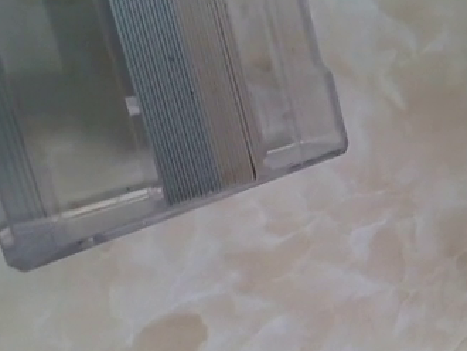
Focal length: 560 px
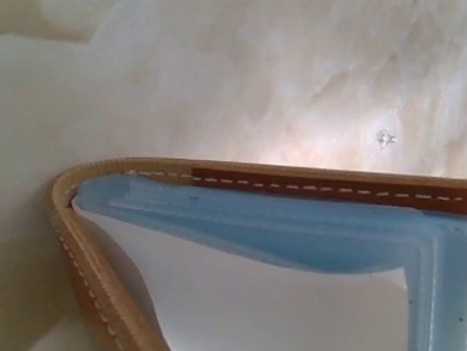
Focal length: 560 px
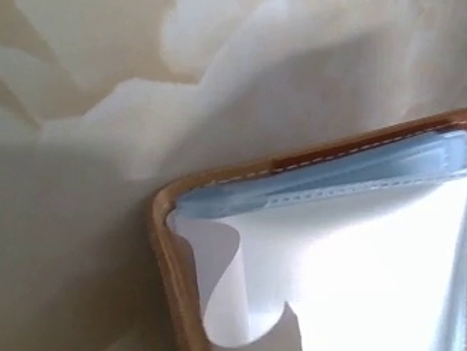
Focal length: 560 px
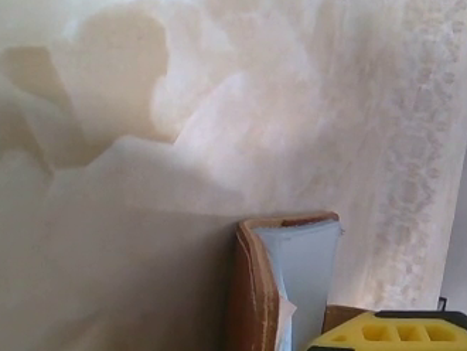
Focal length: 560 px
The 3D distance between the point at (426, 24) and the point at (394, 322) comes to 19.5 centimetres.
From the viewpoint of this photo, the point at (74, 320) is 10.4 centimetres away.
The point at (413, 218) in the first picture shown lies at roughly 24.0 centimetres from the camera.
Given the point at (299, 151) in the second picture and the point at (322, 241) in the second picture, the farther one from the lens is the point at (299, 151) in the second picture.
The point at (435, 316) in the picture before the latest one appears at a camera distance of 12.5 centimetres.
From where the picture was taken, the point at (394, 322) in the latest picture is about 20.1 centimetres away.
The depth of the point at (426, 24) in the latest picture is 32.5 centimetres.
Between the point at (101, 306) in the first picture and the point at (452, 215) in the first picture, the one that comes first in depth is the point at (101, 306) in the first picture.
